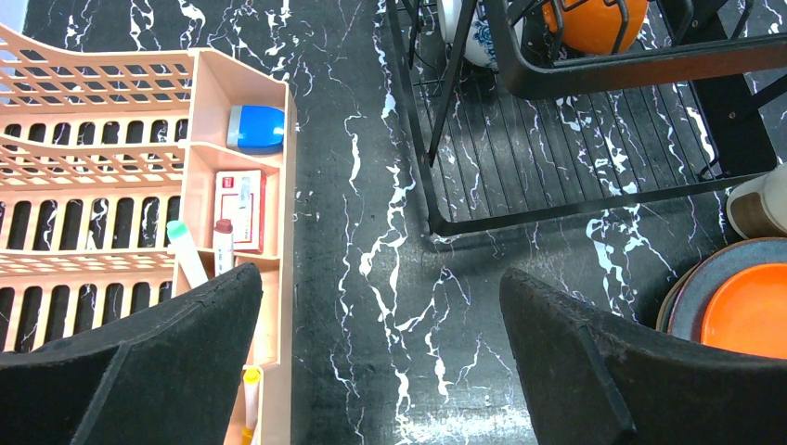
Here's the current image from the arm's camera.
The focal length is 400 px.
gripper-closest of the white bowl near (479, 48) and the orange bowl near (744, 320): The white bowl.
